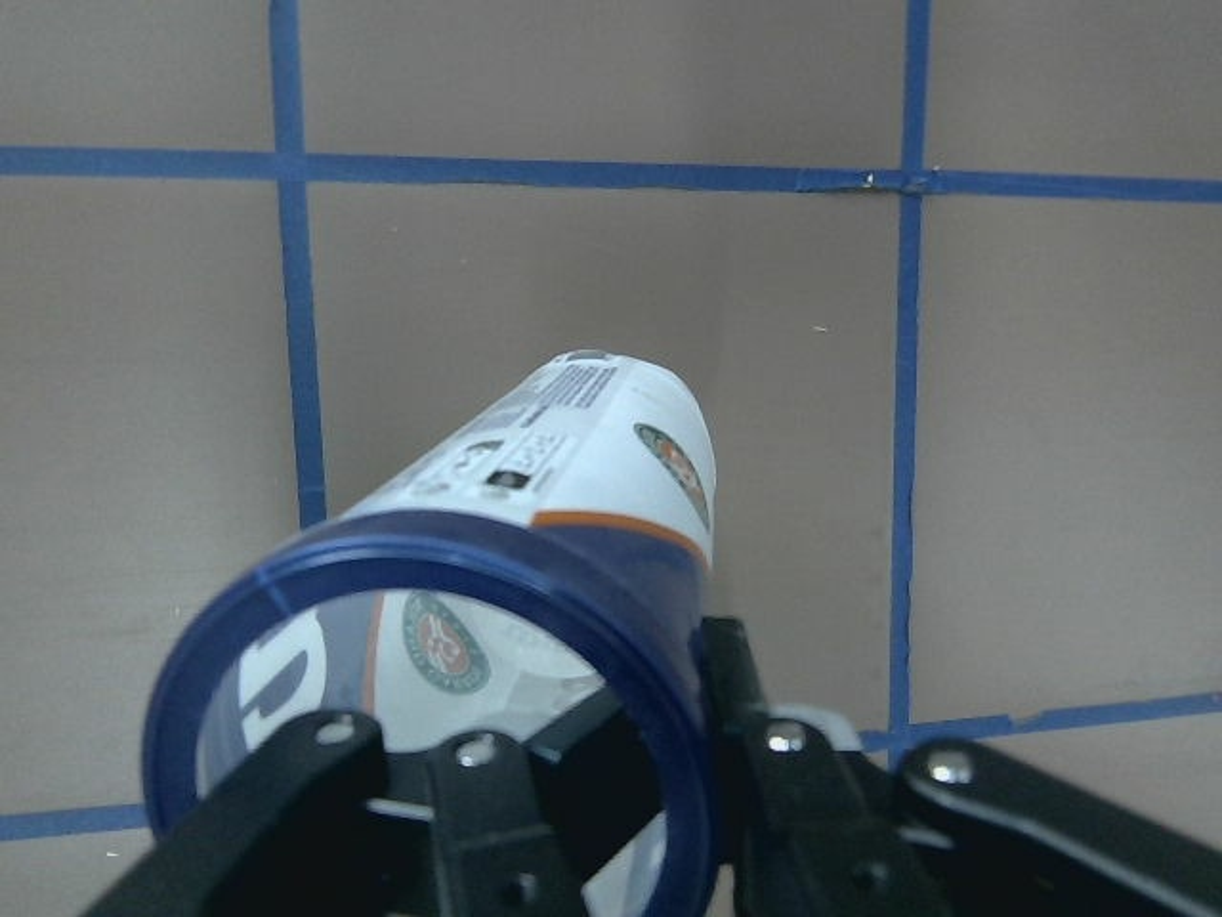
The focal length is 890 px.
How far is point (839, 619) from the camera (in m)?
0.383
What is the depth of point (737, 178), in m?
0.354
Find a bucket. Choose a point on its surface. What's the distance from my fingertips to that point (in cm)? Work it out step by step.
Where the fingertips would meet: pixel (690, 672), depth ≈ 15.9 cm
Bucket: pixel (524, 572), depth ≈ 12.9 cm
Ahead = object depth − fingertip depth = 12.9 − 15.9 = -3.0 cm
Right of the fingertips ≈ -2.6 cm
Down from the fingertips ≈ -2.2 cm
Distance = √(ahead² + right² + down²) = √((-3.0)² + (-2.6)² + (-2.2)²) = 4.5 cm
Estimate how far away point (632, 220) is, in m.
0.347
